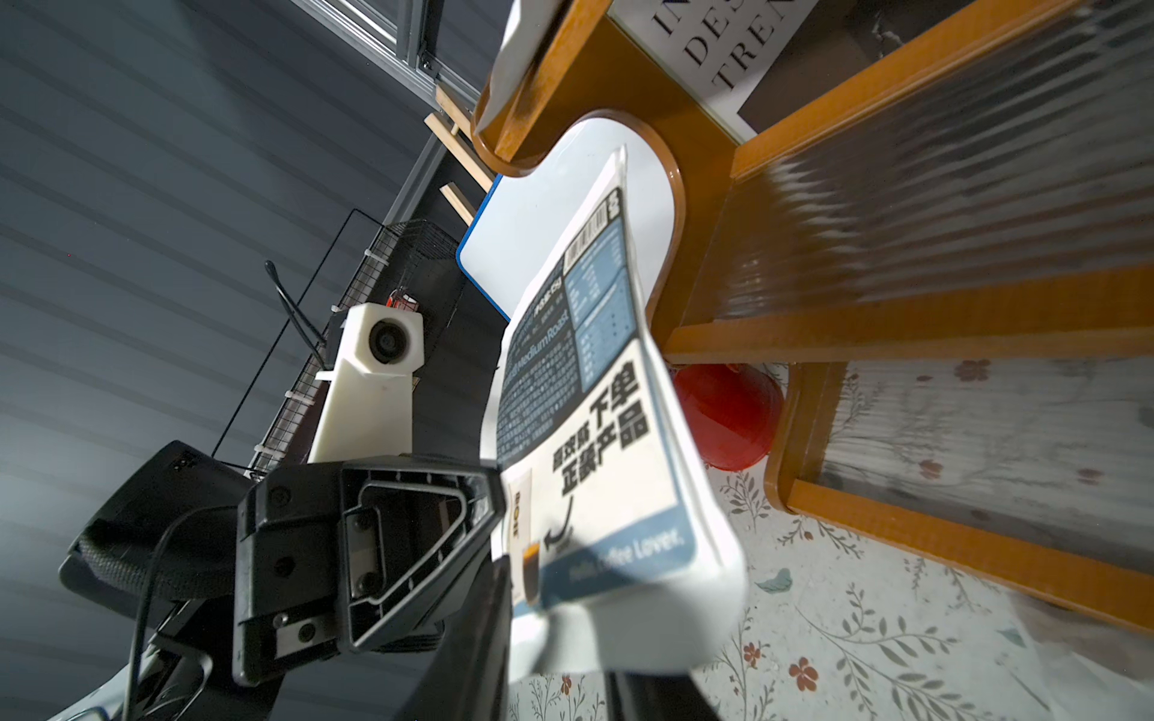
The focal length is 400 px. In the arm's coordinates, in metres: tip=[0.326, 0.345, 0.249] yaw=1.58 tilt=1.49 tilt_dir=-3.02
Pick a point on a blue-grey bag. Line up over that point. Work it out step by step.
Blue-grey bag: at (587, 404)
Spot straight below the gripper: (561, 584)
Offset right in the image: about 0.029 m
Offset up in the image: about 0.022 m
Image right, in the arm's axes = (cos(yaw), sin(yaw)) = (cos(1.58), sin(1.58)) = (-0.009, 1.000)
Image up, in the arm's axes = (-sin(yaw), cos(yaw)) = (-1.000, -0.009)
Move = offset right * image right + offset up * image up = 0.029 * (-0.009, 1.000) + 0.022 * (-1.000, -0.009) = (-0.022, 0.029) m
Target = tip + move = (0.326, 0.345) + (-0.022, 0.029) = (0.304, 0.374) m
Length of the move = sqrt((-0.022)^2 + 0.029^2) = 0.036 m
Lined up before the move (within 0.02 m)? 0.036 >= 0.02, so no
